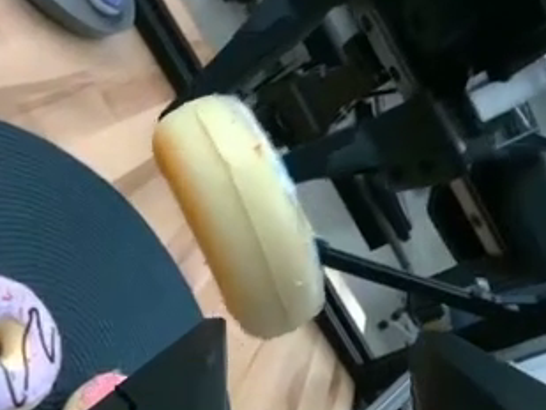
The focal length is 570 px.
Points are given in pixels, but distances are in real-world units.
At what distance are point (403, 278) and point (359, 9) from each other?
22.04 inches

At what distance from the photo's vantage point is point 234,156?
154 millimetres

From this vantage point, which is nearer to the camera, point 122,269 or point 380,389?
point 122,269

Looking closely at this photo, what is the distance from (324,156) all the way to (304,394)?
50.5 cm

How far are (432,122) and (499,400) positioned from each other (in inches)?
4.75

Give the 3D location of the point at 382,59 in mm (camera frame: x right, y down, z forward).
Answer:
(39, -51, 207)

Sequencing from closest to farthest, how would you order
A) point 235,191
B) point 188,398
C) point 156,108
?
point 188,398, point 235,191, point 156,108

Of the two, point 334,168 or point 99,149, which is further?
point 99,149

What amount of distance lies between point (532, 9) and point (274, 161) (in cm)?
8.6

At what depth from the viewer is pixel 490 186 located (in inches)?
7.76

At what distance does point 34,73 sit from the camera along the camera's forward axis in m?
0.479

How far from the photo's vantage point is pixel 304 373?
0.658 metres

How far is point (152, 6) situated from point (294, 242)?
64.3cm

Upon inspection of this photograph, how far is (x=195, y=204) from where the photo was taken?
15.5 cm

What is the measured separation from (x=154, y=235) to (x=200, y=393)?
45.2 centimetres

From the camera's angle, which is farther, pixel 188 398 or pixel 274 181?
pixel 274 181

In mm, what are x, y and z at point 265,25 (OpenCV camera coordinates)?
(-2, -56, 186)

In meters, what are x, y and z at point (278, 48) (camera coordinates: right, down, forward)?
(0.002, -0.049, 0.186)

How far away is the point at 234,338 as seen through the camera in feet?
1.847

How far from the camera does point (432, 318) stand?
786 millimetres

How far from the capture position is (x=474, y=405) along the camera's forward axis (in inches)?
3.08

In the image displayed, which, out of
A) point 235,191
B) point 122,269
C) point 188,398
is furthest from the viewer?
point 122,269

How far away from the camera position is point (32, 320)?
0.325 m
